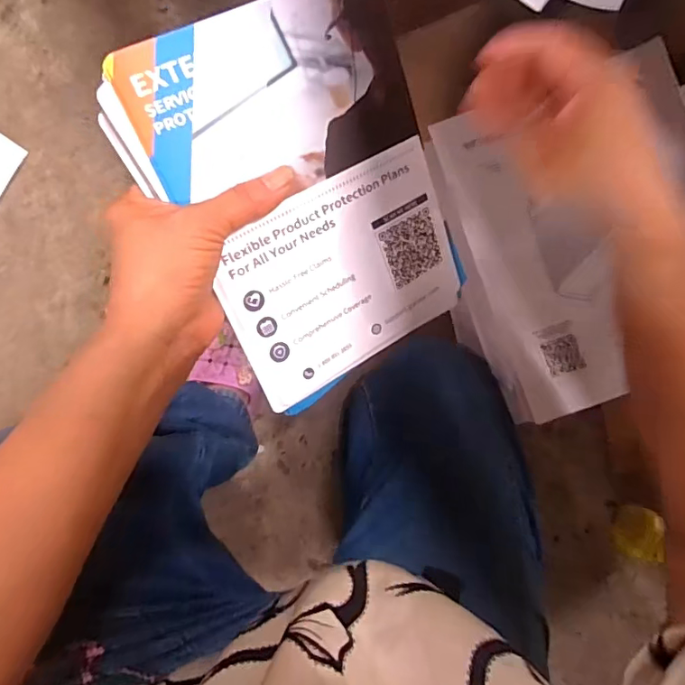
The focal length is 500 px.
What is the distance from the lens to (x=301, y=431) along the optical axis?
0.720m

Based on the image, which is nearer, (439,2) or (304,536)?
(439,2)

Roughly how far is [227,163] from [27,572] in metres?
0.223

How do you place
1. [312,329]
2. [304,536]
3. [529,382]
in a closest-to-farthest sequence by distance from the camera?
[312,329]
[529,382]
[304,536]

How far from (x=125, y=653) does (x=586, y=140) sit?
1.383 ft

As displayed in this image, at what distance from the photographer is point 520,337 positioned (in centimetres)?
46.8

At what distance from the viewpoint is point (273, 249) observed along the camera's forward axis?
28.7 centimetres

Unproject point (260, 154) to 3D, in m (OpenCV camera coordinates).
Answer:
(-0.046, -0.105, 0.271)

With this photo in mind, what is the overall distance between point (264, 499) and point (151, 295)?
1.824ft

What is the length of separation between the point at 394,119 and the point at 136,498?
0.322 m

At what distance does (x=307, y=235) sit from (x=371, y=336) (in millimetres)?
81

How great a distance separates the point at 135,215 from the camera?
10.04 inches

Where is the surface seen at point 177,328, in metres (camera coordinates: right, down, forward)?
(-0.081, -0.008, 0.246)

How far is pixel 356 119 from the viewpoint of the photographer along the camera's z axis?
28.6 centimetres

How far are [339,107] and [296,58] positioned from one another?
0.036 metres

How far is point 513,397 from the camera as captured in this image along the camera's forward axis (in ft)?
1.562

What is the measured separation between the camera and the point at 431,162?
46.2 centimetres

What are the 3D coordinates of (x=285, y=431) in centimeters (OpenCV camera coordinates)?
(-8.1, 12.1, 72.0)

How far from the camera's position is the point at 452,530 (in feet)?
1.429

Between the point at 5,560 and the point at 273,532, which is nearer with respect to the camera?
the point at 5,560

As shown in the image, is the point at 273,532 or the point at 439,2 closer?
the point at 439,2

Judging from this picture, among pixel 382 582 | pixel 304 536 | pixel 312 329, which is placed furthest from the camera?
pixel 304 536

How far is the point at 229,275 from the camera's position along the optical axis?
0.920ft
